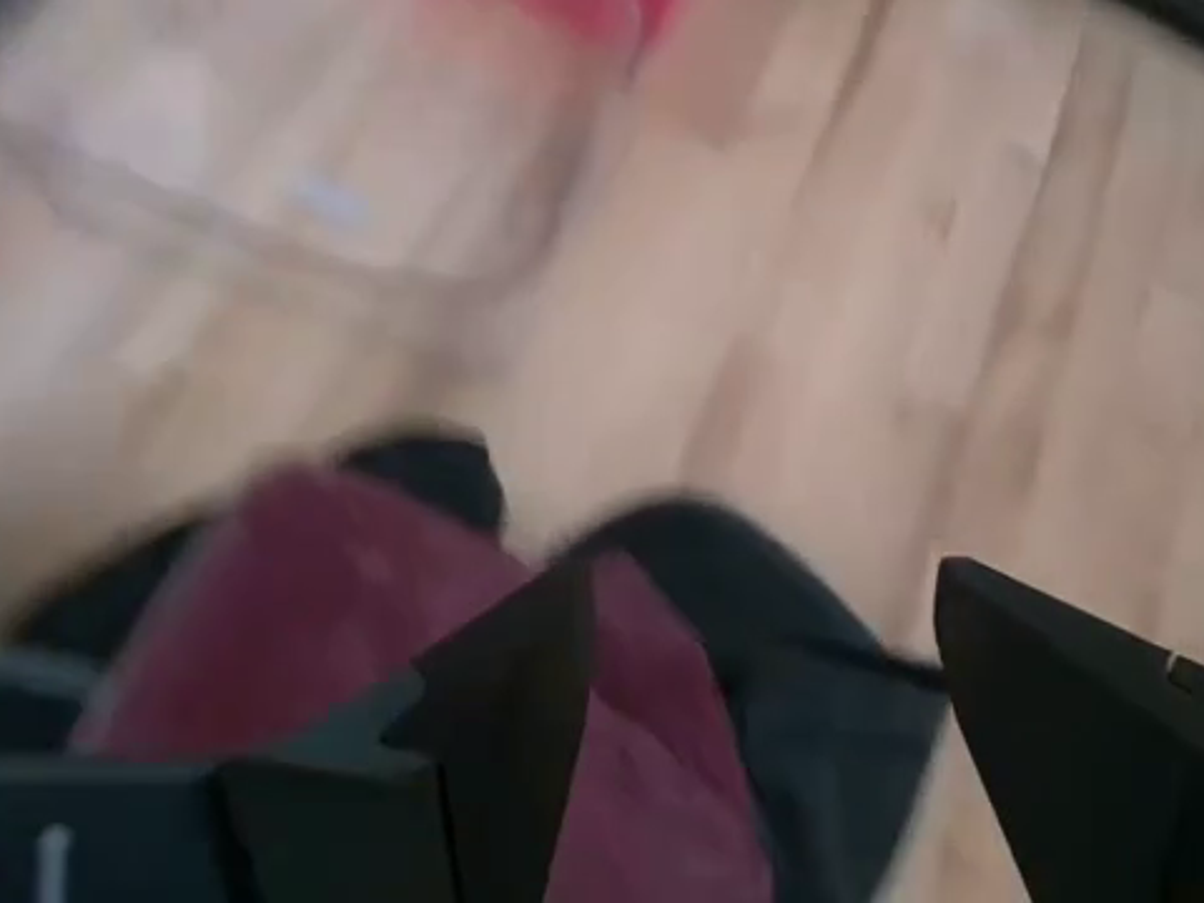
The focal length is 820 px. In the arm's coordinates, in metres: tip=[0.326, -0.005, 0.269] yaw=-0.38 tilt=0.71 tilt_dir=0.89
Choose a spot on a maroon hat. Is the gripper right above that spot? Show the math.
Maroon hat: pixel (317, 630)
Spot straight below the gripper: (568, 695)
Offset right in the picture: about -0.085 m
Offset up in the picture: about 0.010 m
Picture right, in the arm's axes = (cos(yaw), sin(yaw)) = (cos(-0.38), sin(-0.38)) = (0.929, -0.371)
Picture up, in the arm's axes = (-sin(yaw), cos(yaw)) = (0.371, 0.929)
Move = offset right * picture right + offset up * picture up = -0.085 * (0.929, -0.371) + 0.010 * (0.371, 0.929) = (-0.075, 0.041) m
Goal = tip + move = (0.326, -0.005) + (-0.075, 0.041) = (0.251, 0.036) m
Length of the move = sqrt((-0.075)^2 + 0.041^2) = 0.085 m
Lined up (within 0.02 m)? 0.085 >= 0.02, so no
